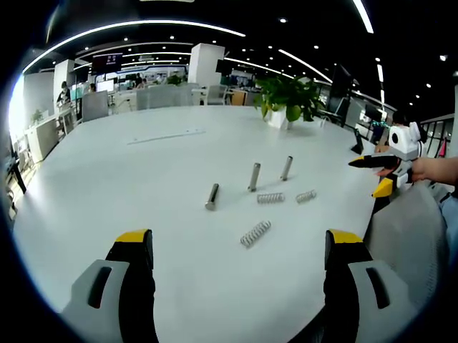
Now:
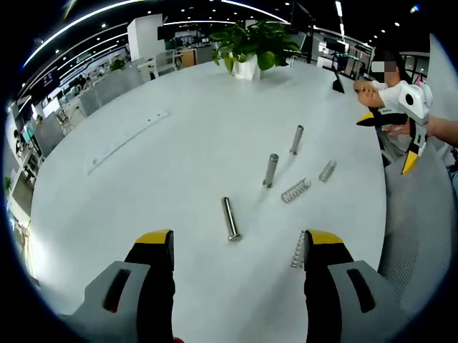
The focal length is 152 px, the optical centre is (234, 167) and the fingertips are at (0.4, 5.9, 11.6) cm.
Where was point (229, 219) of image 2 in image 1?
[212, 195]
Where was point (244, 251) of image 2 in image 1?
[213, 217]
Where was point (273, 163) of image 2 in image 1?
[256, 169]
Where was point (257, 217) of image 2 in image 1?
[233, 204]
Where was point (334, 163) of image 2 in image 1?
[314, 194]
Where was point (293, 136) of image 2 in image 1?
[284, 165]
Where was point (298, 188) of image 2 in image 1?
[273, 197]
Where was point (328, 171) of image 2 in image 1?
[306, 196]
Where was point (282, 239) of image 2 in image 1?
[243, 223]
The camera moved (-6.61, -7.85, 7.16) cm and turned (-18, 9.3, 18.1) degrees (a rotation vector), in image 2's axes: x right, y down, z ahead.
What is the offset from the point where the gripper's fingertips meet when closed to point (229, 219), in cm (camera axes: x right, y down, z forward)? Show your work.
Same point in image 1: (212, 195)
Lens distortion: small
Corrected for the turn = (212, 195) rotated by (18, -9.3, -18.1) degrees = (189, 157)
Disparity in y = 157 - 219 = -62 px
Pixels from centre = 157 - 167 = -10 px
Depth = (focal length * move down - pixels from centre * move ahead) / disparity = (152 * (-7.85) - (-10) * 7.16) / (-62) = (-1193.2 - (-71.6)) / (-62) = -1121.6 / (-62) = 18.1 cm
Right of the camera ≈ -0.7 cm
Down from the camera ≈ 6.5 cm
From the fingertips = (right, down, depth) - fingertips = (-0.7, 6.5, 18.1) - (0.4, 5.9, 11.6) = (-1.1, 0.6, 6.5) cm
Would the fingertips close on that exact spot? no
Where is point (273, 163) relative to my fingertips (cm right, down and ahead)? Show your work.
Same point in image 1: (256, 169)
Lens distortion: small
Corrected for the turn = (256, 169) rotated by (18, -9.3, -18.1) degrees = (224, 117)
Disparity in x = 224 - 273 = -49 px
Pixels from centre = 224 - 234 = -10 px
Depth = (focal length * move right - pixels from centre * move ahead) / disparity = (152 * (-6.61) - (-10) * 7.16) / (-49) = (-1004.72 - (-71.6)) / (-49) = -933.12 / (-49) = 19.0 cm
Right of the camera = (x - centre x) * depth / focal length = (273 - 234) * 19.0 / 152 = 4.9 cm
Down from the camera = (y - centre y) * depth / focal length = (163 - 167) * 19.0 / 152 = -0.5 cm
From the fingertips = (right, down, depth) - fingertips = (4.9, -0.5, 19.0) - (0.4, 5.9, 11.6) = (4.5, -6.4, 7.4) cm
Would the fingertips close on that exact spot? no
